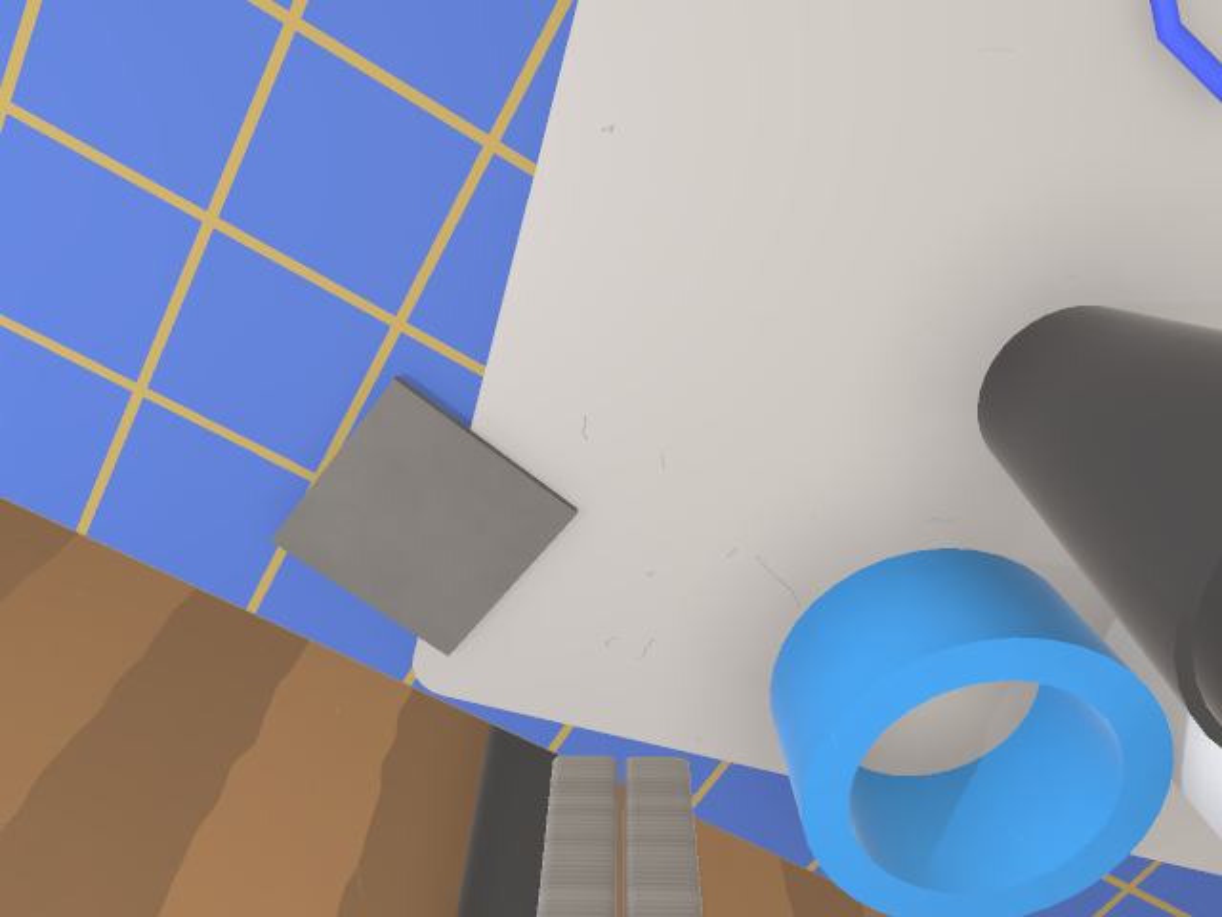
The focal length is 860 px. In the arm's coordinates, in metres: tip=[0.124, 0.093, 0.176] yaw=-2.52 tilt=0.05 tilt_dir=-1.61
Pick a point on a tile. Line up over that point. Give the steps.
Tile: at (422, 518)
Going straight down, the gripper lands at: (608, 401)
Offset right in the picture: about -0.055 m
Offset up in the picture: about -0.036 m
Picture right, in the arm's axes = (cos(yaw), sin(yaw)) = (cos(-2.52), sin(-2.52)) = (-0.813, -0.582)
Picture up, in the arm's axes = (-sin(yaw), cos(yaw)) = (0.582, -0.813)
Move = offset right * picture right + offset up * picture up = -0.055 * (-0.813, -0.582) + (-0.036) * (0.582, -0.813) = (0.024, 0.061) m
New position = tip + move = (0.124, 0.093) + (0.024, 0.061) = (0.148, 0.154) m
Length of the move = sqrt(0.024^2 + 0.061^2) = 0.066 m
Lined up before moving (within 0.02 m)? 0.066 >= 0.02, so no
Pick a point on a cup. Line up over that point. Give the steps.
Cup: at (1125, 474)
Going straight down, the gripper lands at: (608, 401)
Offset right in the picture: about 0.100 m
Offset up in the picture: about 0.012 m (measured parallel to the ground, though from here the point appears below the landing spot)
Picture right, in the arm's axes = (cos(yaw), sin(yaw)) = (cos(-2.52), sin(-2.52)) = (-0.813, -0.582)
Picture up, in the arm's axes = (-sin(yaw), cos(yaw)) = (0.582, -0.813)
Move = offset right * picture right + offset up * picture up = 0.100 * (-0.813, -0.582) + 0.012 * (0.582, -0.813) = (-0.074, -0.068) m
New position = tip + move = (0.124, 0.093) + (-0.074, -0.068) = (0.050, 0.025) m
Length of the move = sqrt((-0.074)^2 + (-0.068)^2) = 0.100 m
Lined up before moving (within 0.02 m)? 0.100 >= 0.02, so no
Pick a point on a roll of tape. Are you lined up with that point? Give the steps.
Roll of tape: at (991, 805)
Going straight down, the gripper lands at: (608, 401)
Offset right in the picture: about 0.124 m
Offset up in the picture: about -0.132 m
Picture right, in the arm's axes = (cos(yaw), sin(yaw)) = (cos(-2.52), sin(-2.52)) = (-0.813, -0.582)
Picture up, in the arm's axes = (-sin(yaw), cos(yaw)) = (0.582, -0.813)
Move = offset right * picture right + offset up * picture up = 0.124 * (-0.813, -0.582) + (-0.132) * (0.582, -0.813) = (-0.178, 0.035) m
New position = tip + move = (0.124, 0.093) + (-0.178, 0.035) = (-0.054, 0.128) m
Length of the move = sqrt((-0.178)^2 + 0.035^2) = 0.181 m
Lined up (within 0.02 m)? 0.181 >= 0.02, so no
